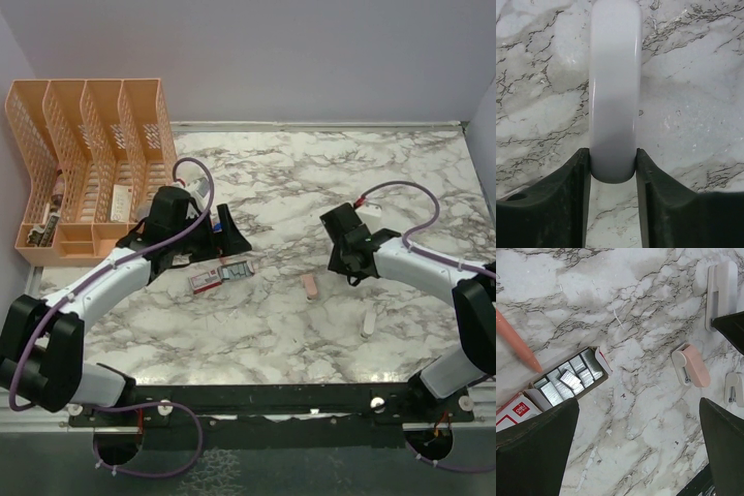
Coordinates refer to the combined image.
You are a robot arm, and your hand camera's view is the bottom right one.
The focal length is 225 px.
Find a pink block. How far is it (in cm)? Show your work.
Location: (692, 365)
Endpoints: (680, 345), (698, 387)
Size in pixels = √((698 − 680)² + (387 − 345)²) = 46 px
Physical size ≈ 6.5 cm
Depth = focal length × physical size ÷ size in pixels = 225 × 6.5 ÷ 46 = 31.8 cm
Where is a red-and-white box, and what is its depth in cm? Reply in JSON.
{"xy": [513, 411], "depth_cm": 18.7}
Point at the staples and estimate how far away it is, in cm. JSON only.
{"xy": [570, 377], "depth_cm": 22.2}
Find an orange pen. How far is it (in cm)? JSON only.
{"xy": [497, 317], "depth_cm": 17.7}
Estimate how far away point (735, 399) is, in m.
0.44
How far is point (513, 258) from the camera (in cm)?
18.7
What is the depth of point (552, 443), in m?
0.11
